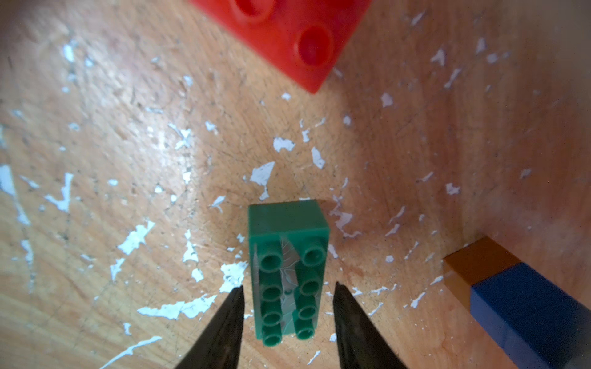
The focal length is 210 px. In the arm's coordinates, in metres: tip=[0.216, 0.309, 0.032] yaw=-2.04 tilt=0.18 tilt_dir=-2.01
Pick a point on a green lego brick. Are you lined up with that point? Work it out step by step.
Green lego brick: pixel (288, 227)
Spot straight below the gripper: (290, 297)
Error right in the picture ≈ -0.001 m
Error up in the picture ≈ 0.037 m
Picture right, in the arm's axes = (cos(yaw), sin(yaw)) = (cos(-2.04), sin(-2.04)) = (-0.452, -0.892)
Picture up, in the arm's axes = (-sin(yaw), cos(yaw)) = (0.892, -0.452)
Move = error right · picture right + error up · picture up = -0.001 · (-0.452, -0.892) + 0.037 · (0.892, -0.452) = (0.033, -0.016) m
Target = tip + move = (0.216, 0.309) + (0.033, -0.016) = (0.249, 0.293) m
Length of the move = √(0.033² + (-0.016)²) = 0.037 m
Lined up (within 0.02 m)? 0.037 ≥ 0.02, so no
